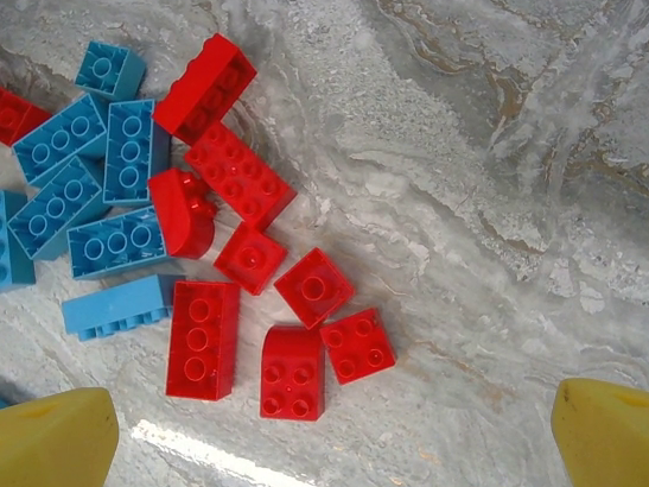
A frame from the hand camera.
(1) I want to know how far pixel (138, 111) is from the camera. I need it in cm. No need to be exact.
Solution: about 29 cm
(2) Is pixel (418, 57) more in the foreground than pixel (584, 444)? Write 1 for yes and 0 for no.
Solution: 0
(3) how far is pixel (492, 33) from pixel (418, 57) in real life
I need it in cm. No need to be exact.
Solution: about 4 cm
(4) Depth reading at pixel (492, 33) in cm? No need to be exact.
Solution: about 27 cm
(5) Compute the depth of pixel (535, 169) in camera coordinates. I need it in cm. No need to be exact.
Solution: about 25 cm
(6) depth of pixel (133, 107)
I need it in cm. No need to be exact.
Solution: about 29 cm
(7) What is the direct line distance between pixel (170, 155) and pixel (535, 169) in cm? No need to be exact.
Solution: about 22 cm
